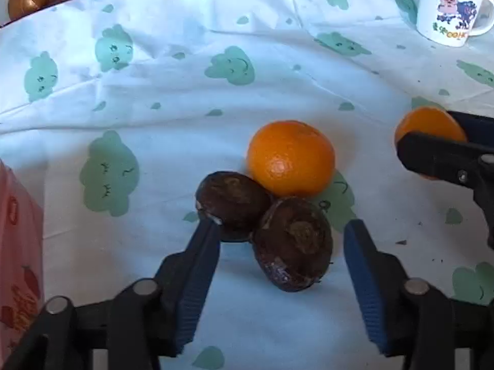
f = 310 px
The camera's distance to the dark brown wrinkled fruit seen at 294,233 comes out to 5.0 in.
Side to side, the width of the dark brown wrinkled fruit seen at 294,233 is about 1.4 in.
